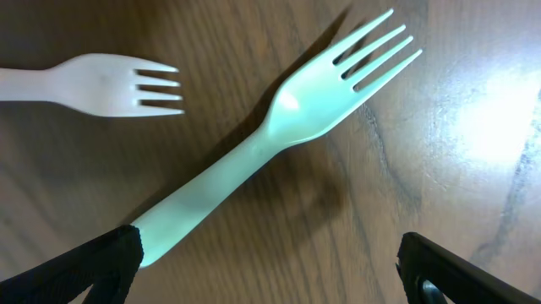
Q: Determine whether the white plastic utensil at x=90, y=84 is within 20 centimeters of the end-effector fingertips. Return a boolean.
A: true
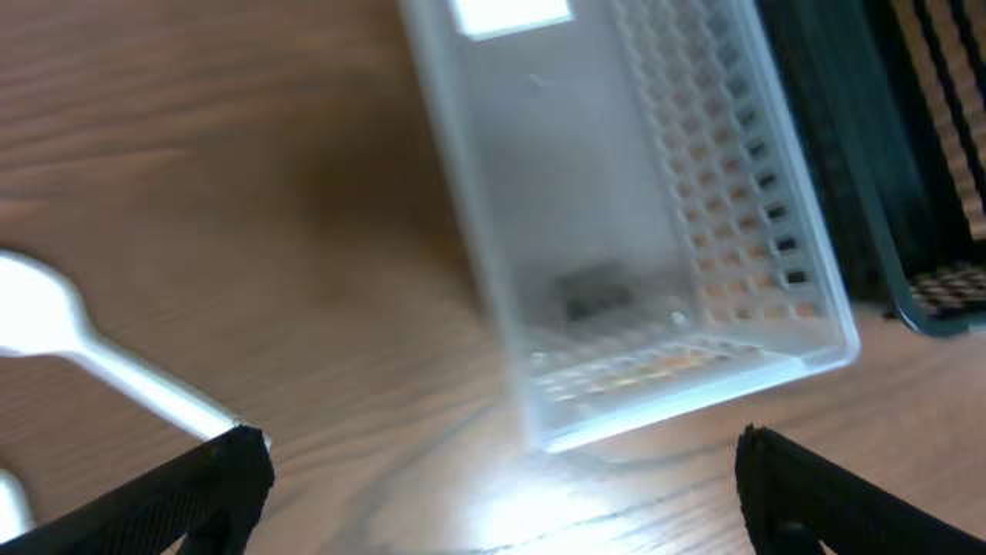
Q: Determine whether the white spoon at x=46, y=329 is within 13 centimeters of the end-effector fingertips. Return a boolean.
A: false
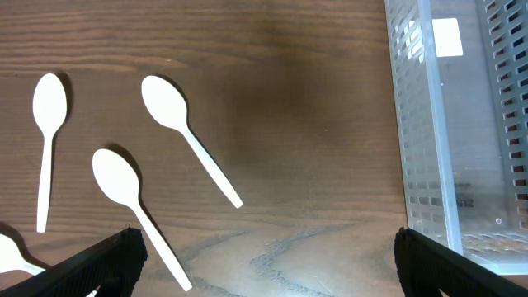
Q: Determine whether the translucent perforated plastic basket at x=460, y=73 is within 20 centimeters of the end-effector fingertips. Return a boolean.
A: false
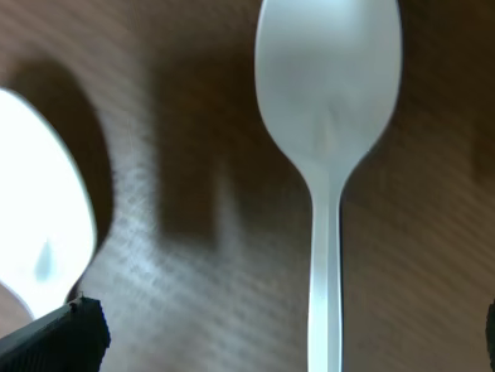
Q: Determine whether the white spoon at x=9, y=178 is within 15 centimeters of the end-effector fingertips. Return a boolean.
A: true
